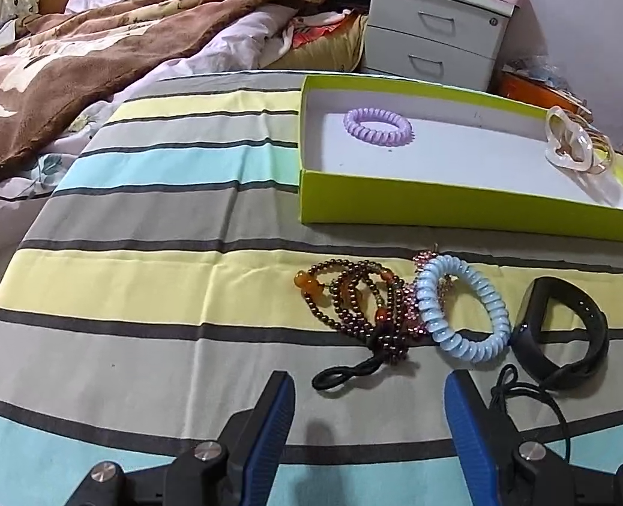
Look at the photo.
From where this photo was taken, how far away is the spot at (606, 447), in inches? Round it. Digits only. 5
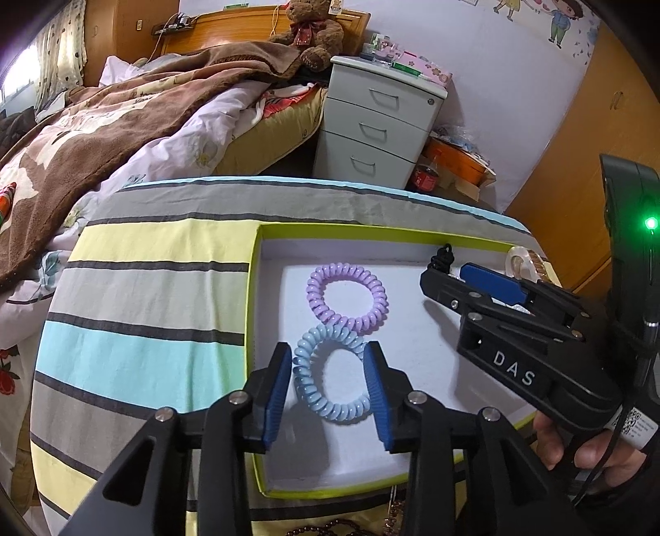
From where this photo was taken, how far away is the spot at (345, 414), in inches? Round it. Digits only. 5
